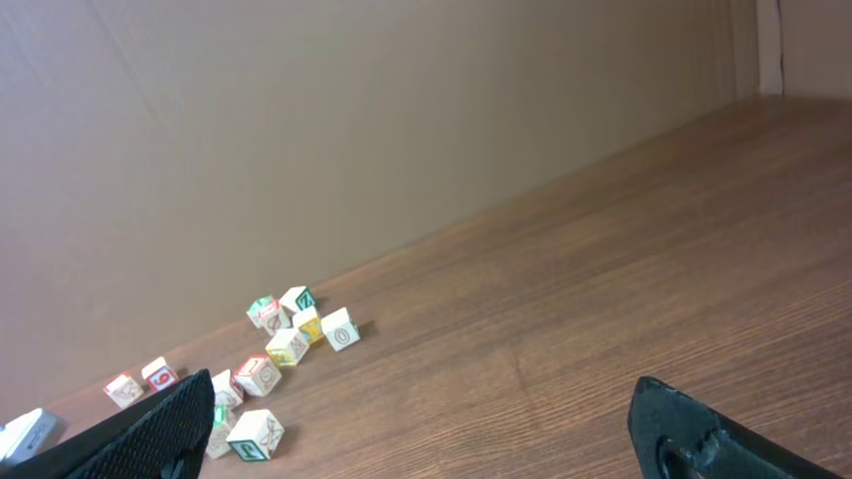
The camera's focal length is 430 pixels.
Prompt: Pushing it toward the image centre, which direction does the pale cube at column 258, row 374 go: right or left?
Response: right

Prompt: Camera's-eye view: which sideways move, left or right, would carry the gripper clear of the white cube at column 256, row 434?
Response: right

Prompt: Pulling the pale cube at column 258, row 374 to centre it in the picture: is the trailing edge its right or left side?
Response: left

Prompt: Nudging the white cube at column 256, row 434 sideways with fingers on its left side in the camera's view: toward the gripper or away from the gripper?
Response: toward the gripper

